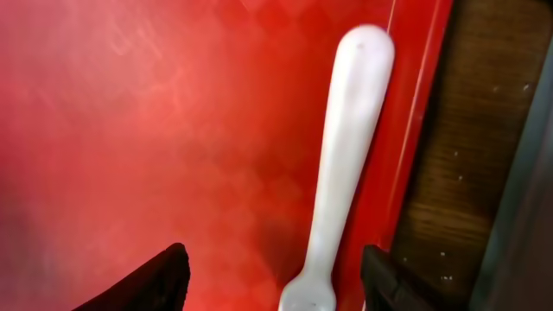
Horizontally, the gripper falls on this side of the white spoon located at (x=361, y=70) in the photo: left
Horizontal move in the image needed to bring the red tray located at (x=164, y=92) to the white spoon located at (x=361, y=70): right.
The vertical direction in the image that takes the gripper toward the red tray located at (x=164, y=92) is up.
